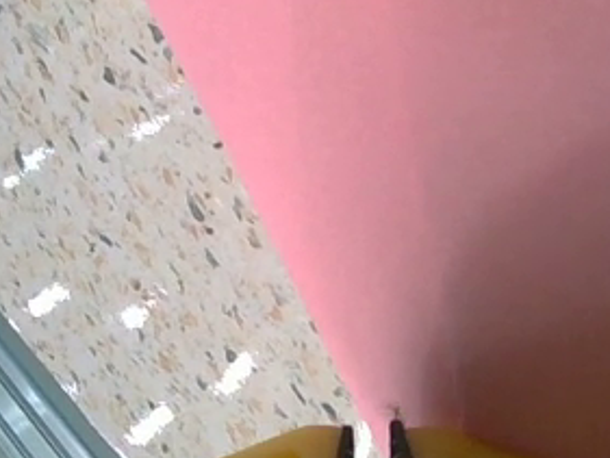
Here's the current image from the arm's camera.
> What is the distance between the surface at [582, 126] and the surface at [31, 441], measured point to point? Use centimetres. Number only.
21.4
> What's the camera depth reading for the surface at [556, 159]? Use centimetres. Number only.
7.0
> Can you tell me which is farther away, the surface at [513, 450] or the surface at [31, 441]?
surface at [31, 441]
> Of the two, the surface at [582, 126] and the surface at [16, 131], which is closest to the camera?
surface at [582, 126]
> please estimate depth for the surface at [480, 166]
Use centimetres. Number only.
7.6
> Give an estimate of the distance between the surface at [513, 450] and the surface at [413, 433]. Use centimetres. Number only.
1.1
> Quick one: depth of the surface at [413, 433]? Use centimetres. Number only.
8.8
> Give me the direct distance from the surface at [480, 166] to the surface at [16, 131]. Use centimetres. Number only.
10.8
